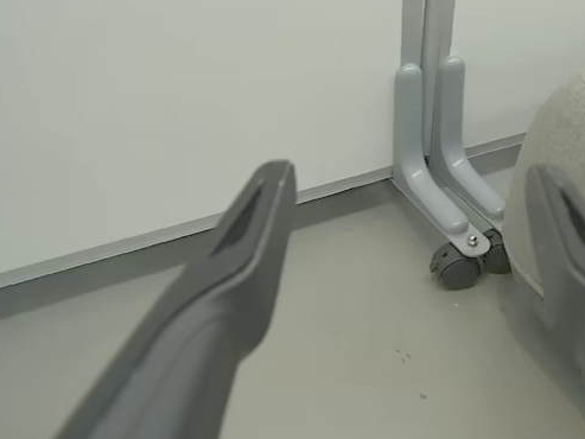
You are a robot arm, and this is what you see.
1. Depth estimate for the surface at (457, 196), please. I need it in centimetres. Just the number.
80.6
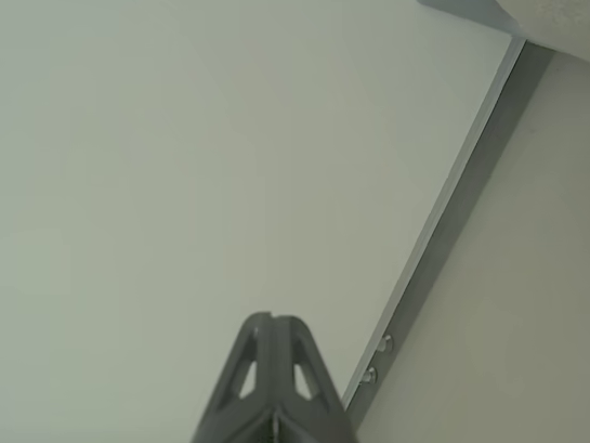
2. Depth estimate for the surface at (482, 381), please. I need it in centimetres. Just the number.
77.4
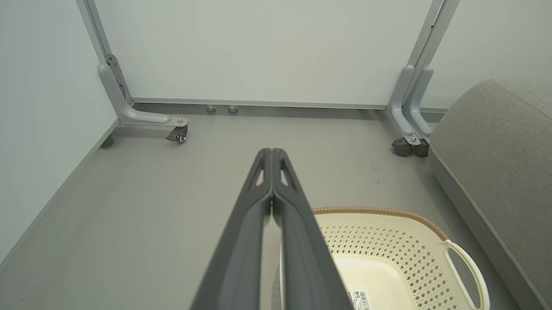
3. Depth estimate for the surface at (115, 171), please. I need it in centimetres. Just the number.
66.7
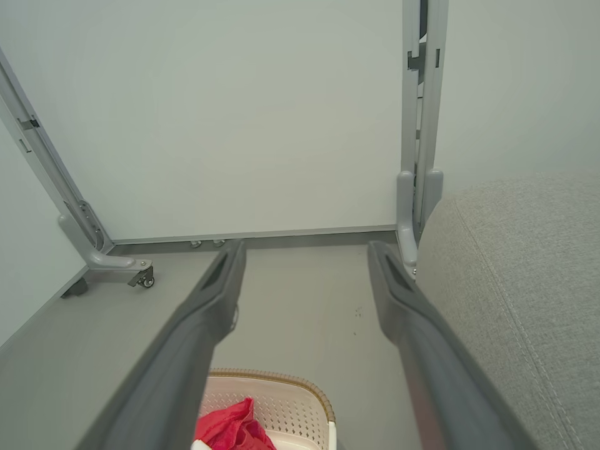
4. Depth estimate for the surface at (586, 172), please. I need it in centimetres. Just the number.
41.4
